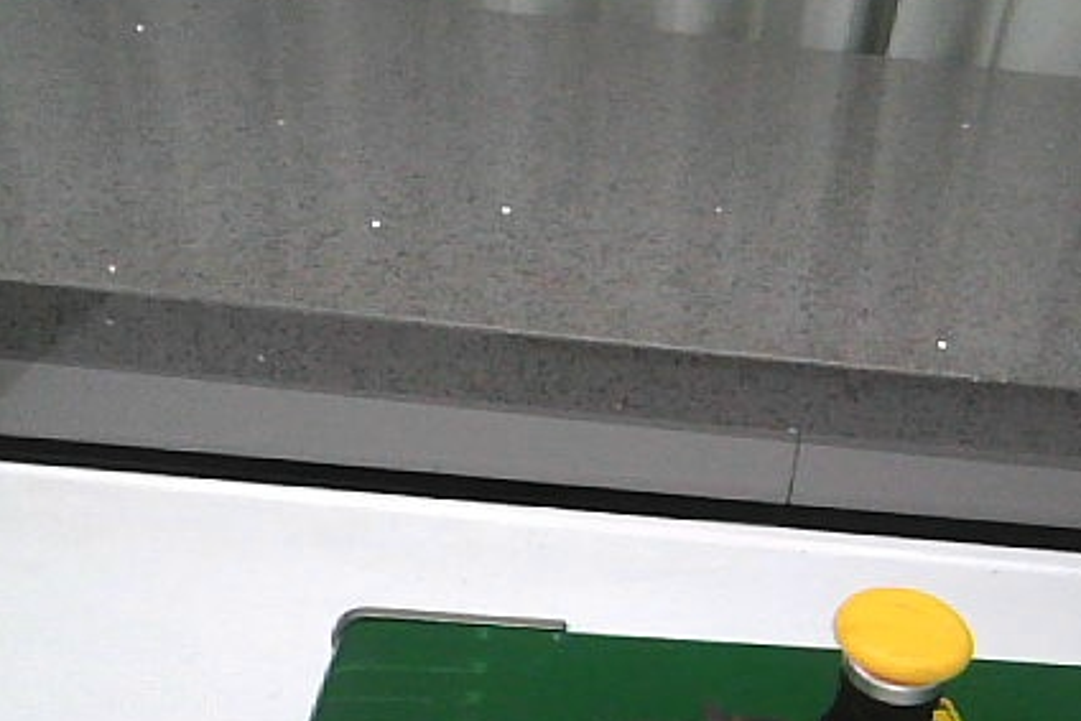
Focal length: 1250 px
Query: Quick check: the yellow button seen at <898, 635> wider than 2.6 cm?
Result: yes
Query: What's the distance from my viewpoint to the yellow button seen at <898, 635> (centimeters)? Number only.
Result: 33.2
